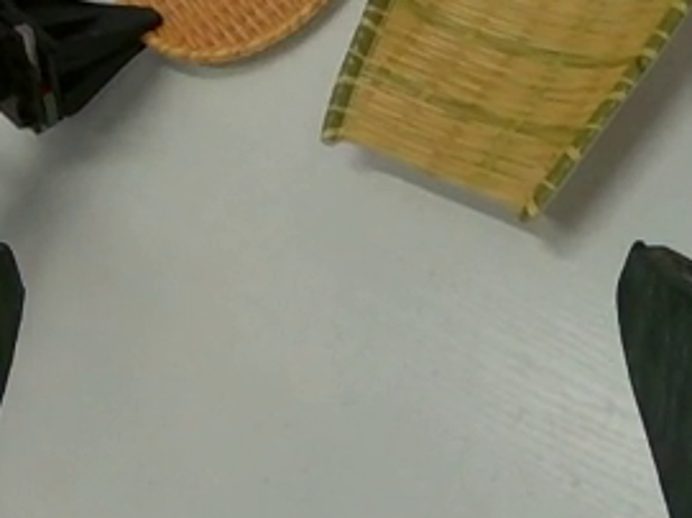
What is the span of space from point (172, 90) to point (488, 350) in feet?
0.884

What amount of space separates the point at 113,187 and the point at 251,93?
0.102 m

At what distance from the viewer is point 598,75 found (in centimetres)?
44.9

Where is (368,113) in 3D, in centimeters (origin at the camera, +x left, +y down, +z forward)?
(-1.1, -7.2, 49.3)

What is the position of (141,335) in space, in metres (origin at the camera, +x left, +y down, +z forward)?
(0.109, 0.040, 0.545)

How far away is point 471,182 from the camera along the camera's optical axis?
455mm

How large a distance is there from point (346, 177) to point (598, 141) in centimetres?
13.0

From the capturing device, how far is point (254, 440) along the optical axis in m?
0.488

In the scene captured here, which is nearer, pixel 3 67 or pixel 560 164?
pixel 560 164

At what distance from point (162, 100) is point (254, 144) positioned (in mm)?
84

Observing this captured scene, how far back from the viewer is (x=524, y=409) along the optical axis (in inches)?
17.01

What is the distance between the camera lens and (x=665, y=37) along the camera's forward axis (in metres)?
0.425

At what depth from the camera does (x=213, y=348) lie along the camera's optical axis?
20.45 inches

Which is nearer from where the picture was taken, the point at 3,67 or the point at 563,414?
the point at 563,414

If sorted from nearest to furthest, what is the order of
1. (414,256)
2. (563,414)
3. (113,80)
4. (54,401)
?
1. (563,414)
2. (414,256)
3. (54,401)
4. (113,80)

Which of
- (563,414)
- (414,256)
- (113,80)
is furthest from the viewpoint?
(113,80)

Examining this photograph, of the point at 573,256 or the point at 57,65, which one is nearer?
the point at 573,256

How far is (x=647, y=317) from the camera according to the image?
0.138 m

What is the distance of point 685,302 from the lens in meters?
0.123

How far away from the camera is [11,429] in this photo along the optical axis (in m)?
0.561

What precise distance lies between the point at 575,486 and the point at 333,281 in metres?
0.152

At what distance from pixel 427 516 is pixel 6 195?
356 mm

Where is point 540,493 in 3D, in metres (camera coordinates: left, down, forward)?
(-0.077, 0.092, 0.418)
